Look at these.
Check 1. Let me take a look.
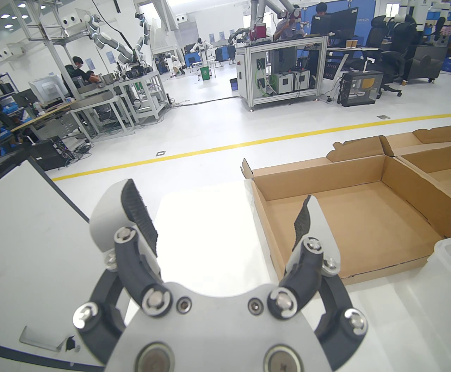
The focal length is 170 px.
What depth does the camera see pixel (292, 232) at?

33 cm.

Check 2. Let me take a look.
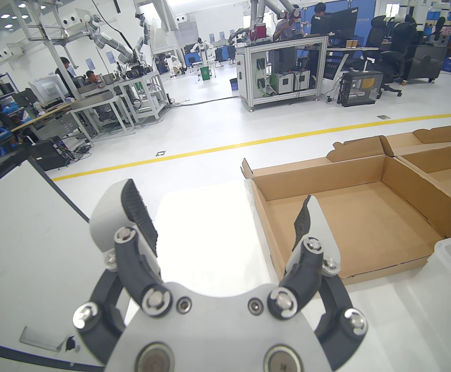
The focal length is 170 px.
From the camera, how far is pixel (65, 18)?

274 cm.

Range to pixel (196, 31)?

530 cm.

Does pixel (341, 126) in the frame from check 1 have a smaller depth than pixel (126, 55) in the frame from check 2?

Yes.

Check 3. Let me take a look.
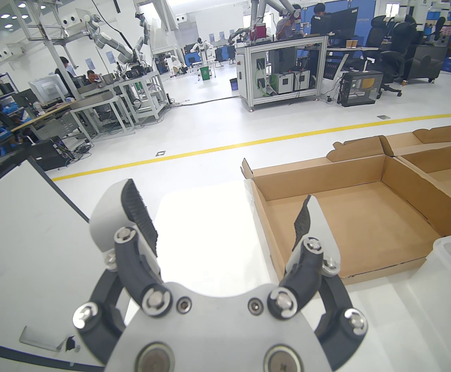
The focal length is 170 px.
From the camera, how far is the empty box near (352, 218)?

33 cm.

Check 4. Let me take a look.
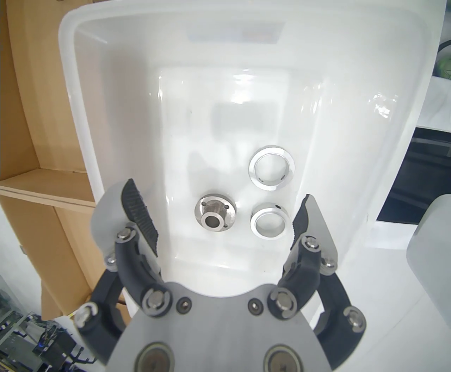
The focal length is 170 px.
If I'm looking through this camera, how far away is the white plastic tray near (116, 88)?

13 cm.

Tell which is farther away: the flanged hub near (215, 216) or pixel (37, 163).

Pixel (37, 163).

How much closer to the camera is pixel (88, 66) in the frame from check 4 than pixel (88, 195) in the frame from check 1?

179 cm.

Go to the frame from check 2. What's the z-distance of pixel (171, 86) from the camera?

540 cm.

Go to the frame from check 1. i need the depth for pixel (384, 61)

250 cm.

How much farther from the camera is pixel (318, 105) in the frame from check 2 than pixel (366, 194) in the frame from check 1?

224 cm.

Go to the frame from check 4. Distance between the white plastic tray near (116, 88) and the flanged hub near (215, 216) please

16 cm.

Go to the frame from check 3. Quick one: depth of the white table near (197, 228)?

38 cm.

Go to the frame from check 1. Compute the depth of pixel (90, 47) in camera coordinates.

382 cm.

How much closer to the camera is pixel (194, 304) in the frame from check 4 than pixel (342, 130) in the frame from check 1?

191 cm.

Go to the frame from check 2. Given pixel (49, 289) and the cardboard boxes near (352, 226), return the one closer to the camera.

The cardboard boxes near (352, 226).

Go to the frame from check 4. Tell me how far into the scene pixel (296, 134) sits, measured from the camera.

18 cm.

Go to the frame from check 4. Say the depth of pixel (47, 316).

33 cm.

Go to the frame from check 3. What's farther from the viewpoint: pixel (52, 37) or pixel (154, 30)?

Pixel (154, 30).

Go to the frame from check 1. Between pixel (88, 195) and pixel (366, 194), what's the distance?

240 cm.

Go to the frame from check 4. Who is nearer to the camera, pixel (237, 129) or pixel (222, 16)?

Pixel (222, 16).

